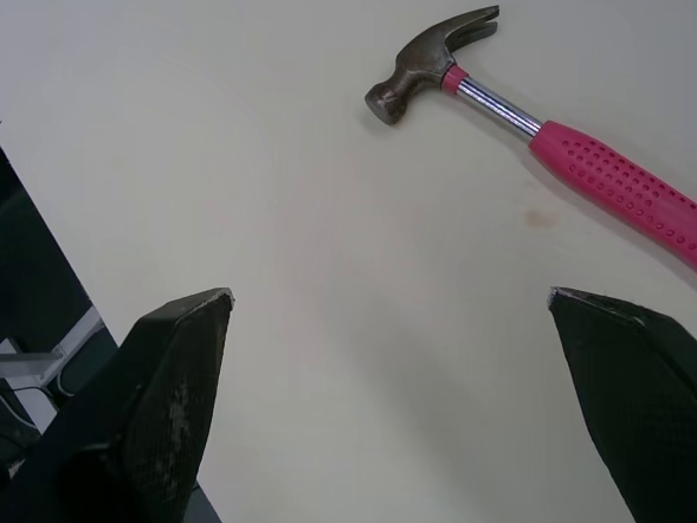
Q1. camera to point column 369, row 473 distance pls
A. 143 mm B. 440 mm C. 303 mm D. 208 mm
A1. D. 208 mm

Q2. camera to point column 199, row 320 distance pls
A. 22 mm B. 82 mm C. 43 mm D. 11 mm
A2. B. 82 mm

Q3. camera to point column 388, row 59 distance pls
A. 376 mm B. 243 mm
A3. B. 243 mm

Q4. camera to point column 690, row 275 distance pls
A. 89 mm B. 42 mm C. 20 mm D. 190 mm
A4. D. 190 mm

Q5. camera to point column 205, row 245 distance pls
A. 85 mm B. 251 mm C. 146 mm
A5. B. 251 mm

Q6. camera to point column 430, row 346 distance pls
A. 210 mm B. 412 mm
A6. A. 210 mm

